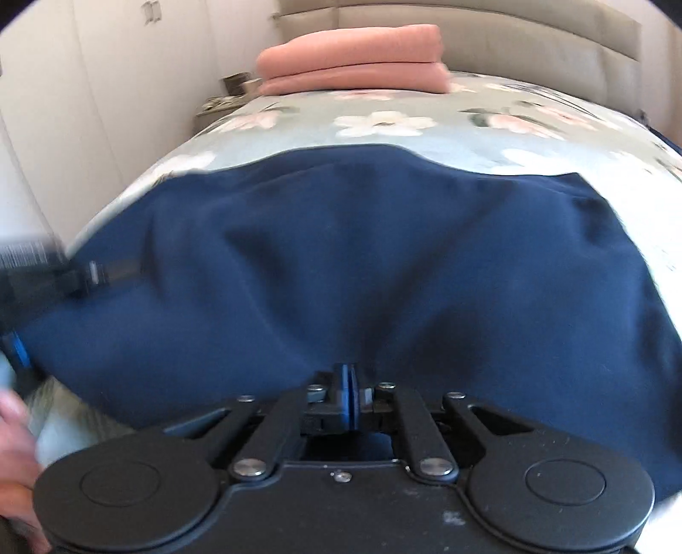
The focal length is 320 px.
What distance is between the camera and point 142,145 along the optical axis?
107.0 cm

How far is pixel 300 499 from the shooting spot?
4.8cm

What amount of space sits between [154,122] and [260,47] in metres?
0.727

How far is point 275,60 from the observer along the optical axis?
75.8cm

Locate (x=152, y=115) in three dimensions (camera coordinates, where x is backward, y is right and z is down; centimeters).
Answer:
(-107.4, -87.3, -83.4)

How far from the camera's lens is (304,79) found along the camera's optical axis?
780mm

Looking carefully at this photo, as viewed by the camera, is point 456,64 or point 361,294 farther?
point 456,64

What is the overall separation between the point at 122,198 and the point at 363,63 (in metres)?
0.737

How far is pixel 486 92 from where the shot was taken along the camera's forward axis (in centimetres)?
78.3

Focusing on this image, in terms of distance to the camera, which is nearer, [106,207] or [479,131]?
[106,207]

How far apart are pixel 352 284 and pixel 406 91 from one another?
812 millimetres

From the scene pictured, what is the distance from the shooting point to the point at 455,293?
0.157 meters

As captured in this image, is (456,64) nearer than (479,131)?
No

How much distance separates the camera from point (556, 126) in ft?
1.750

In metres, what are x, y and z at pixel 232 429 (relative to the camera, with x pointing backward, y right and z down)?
(-0.072, -0.028, 0.033)

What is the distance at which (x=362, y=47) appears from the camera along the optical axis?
0.698 m

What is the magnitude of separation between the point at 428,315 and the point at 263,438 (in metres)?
0.110

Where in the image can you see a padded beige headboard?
(532, 38)

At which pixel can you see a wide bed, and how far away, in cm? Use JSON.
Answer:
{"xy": [425, 124], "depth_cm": 49.3}
